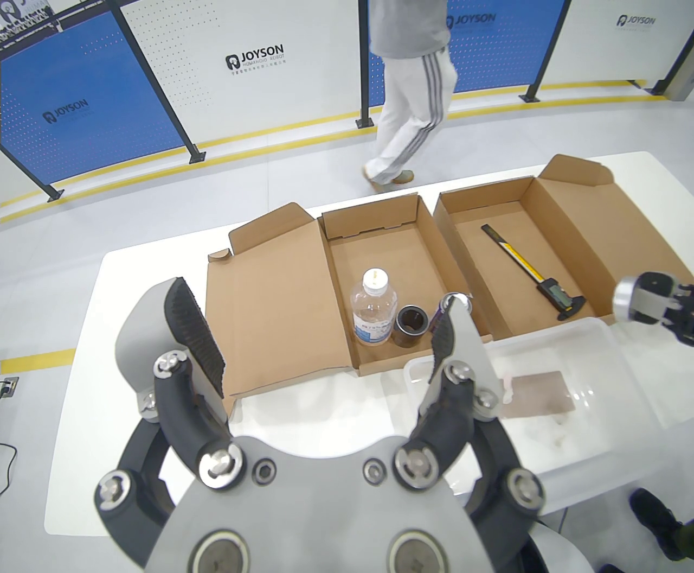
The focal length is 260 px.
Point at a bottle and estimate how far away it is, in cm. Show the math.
Pixel: (374, 299)
Opposite edges: (352, 310), (396, 304)
Apparent span = √((396 − 352)² + (310 − 304)²) = 44 px
Physical span ≈ 6.0 cm
Distance from the camera = focal length × physical span ÷ apparent span = 260 × 6.0 ÷ 44 = 35.5 cm
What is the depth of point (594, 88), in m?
2.170
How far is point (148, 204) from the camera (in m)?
2.002
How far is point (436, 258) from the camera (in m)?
0.510
